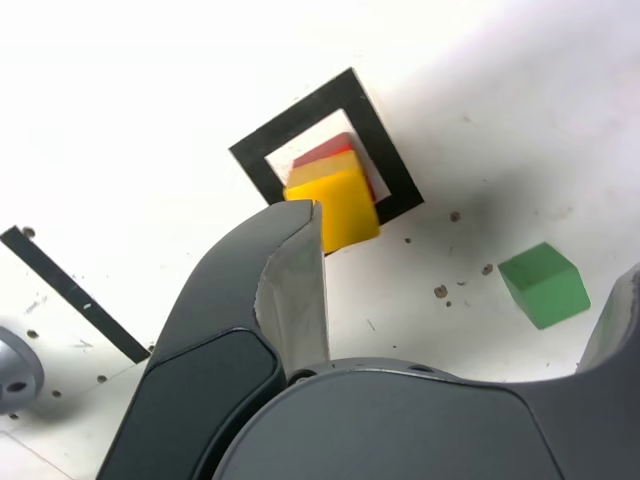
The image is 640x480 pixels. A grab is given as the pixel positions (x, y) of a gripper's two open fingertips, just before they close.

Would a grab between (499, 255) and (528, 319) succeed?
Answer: Yes

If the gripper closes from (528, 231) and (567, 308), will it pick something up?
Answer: Yes

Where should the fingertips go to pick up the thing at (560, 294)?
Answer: [[496, 297], [575, 259]]

